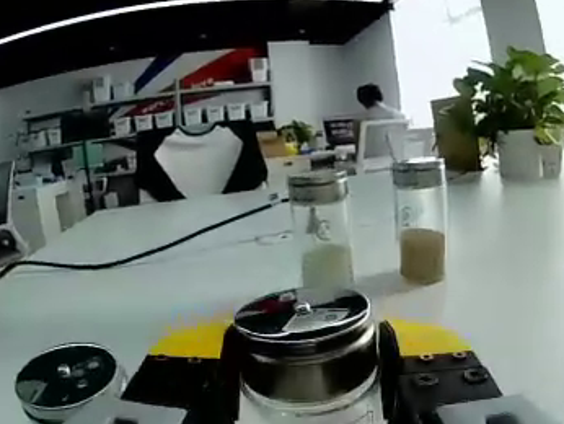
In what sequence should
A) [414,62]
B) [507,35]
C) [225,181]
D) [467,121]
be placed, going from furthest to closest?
[414,62] → [507,35] → [225,181] → [467,121]

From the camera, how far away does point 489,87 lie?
738 millimetres

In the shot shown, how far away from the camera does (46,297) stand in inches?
13.82

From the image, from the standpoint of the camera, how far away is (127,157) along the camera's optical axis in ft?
15.518

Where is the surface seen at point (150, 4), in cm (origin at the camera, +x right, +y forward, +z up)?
(-147.9, 300.5, 217.2)

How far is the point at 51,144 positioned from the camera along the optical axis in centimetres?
428.8

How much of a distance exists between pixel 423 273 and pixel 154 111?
5103 millimetres

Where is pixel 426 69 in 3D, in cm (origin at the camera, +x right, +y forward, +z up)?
(160.5, 334.5, 157.6)

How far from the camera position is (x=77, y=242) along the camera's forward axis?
0.623 m

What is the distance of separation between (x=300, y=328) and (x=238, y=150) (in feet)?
3.802

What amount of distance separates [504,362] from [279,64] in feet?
17.318

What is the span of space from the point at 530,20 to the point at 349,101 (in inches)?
141.02

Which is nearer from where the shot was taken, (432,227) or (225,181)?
(432,227)

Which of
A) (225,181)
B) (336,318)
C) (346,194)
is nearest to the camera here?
(336,318)

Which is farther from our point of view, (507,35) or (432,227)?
(507,35)

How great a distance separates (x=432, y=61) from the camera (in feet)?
10.482

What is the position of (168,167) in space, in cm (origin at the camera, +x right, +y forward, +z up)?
(-39.6, 114.0, 14.8)

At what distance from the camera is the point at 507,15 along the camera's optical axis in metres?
1.977

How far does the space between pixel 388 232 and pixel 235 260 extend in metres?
0.228

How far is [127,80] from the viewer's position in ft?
15.339

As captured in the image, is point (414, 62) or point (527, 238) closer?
point (527, 238)

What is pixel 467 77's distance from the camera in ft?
2.646

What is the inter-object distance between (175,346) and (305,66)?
5.419 m
